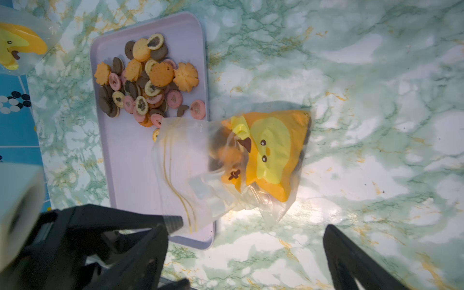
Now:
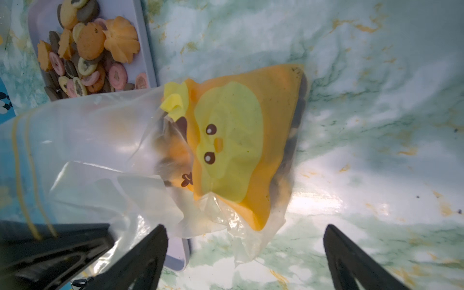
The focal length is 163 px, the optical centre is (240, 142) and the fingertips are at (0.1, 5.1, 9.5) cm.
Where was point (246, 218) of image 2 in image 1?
[277, 194]
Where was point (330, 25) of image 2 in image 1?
[324, 93]
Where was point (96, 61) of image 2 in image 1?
[163, 87]
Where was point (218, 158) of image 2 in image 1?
[268, 159]
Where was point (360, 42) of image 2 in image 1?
[338, 104]
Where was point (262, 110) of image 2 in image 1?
[290, 134]
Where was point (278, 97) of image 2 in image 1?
[297, 128]
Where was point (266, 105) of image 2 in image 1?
[292, 131]
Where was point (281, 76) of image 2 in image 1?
[299, 117]
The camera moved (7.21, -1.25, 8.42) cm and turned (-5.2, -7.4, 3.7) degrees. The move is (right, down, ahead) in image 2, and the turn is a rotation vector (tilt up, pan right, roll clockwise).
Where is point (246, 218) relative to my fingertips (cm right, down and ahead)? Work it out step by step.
Same point in image 1: (277, 194)
Lens distortion: small
Corrected for the turn = (277, 194) rotated by (5.2, 7.4, -3.7) degrees = (302, 177)
Disparity in x = 302 - 246 = 56 px
Pixels from centre = 302 - 240 = 62 px
Depth = (focal length · move right - pixels from centre · move ahead) / disparity = (163 · 7.21 - 62 · 8.42) / 56 = (1175.23 - 522.04) / 56 = 653.19 / 56 = 11.7 cm
Right of the camera ≈ 0.4 cm
Down from the camera ≈ 5.2 cm
From the fingertips = (right, down, depth) - fingertips = (0.4, 5.2, 11.7) - (0.1, 5.1, 9.5) = (0.3, 0.1, 2.2) cm
Between the fingers? no
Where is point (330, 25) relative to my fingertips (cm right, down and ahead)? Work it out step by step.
Same point in image 1: (324, 93)
Lens distortion: small
Corrected for the turn = (324, 93) rotated by (5.2, 7.4, -3.7) degrees = (352, 65)
Disparity in y = 65 - 25 = 40 px
Pixels from centre = 65 - 142 = -77 px
Depth = (focal length · move down - pixels from centre · move ahead) / disparity = (163 · (-1.25) - (-77) · 8.42) / 40 = (-203.75 - (-648.34)) / 40 = 444.59 / 40 = 11.1 cm
Right of the camera ≈ 6.1 cm
Down from the camera ≈ -7.5 cm
From the fingertips = (right, down, depth) - fingertips = (6.1, -7.5, 11.1) - (0.1, 5.1, 9.5) = (6.0, -12.6, 1.6) cm
Between the fingers? no
